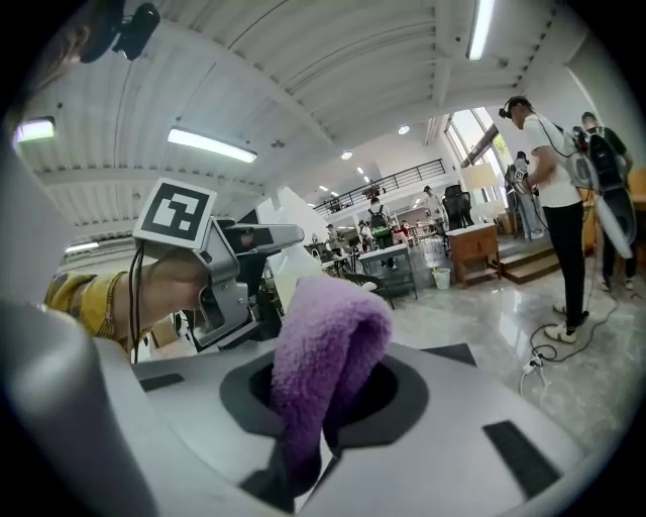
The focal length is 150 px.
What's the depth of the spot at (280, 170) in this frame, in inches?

115 inches

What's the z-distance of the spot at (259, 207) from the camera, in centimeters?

378 centimeters

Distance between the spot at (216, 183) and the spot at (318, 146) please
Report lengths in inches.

80 inches

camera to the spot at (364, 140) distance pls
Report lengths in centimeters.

218 centimeters

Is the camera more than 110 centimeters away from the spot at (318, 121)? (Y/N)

Y

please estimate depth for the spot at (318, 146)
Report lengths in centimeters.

248 centimeters

